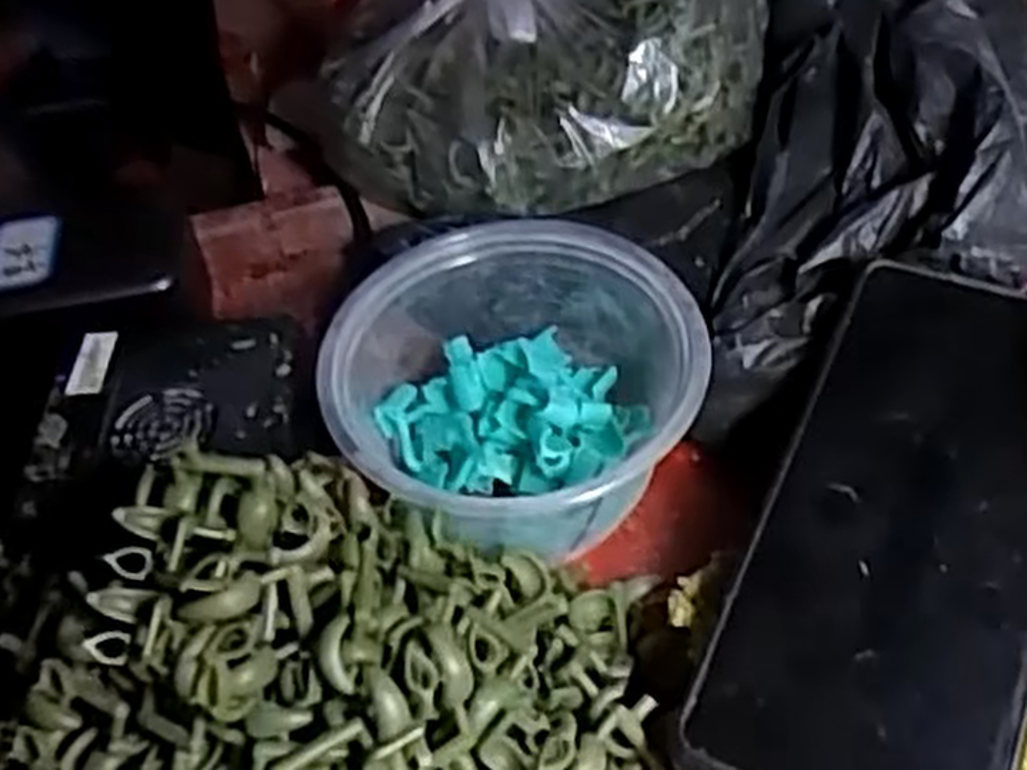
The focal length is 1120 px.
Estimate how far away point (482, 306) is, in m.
0.327
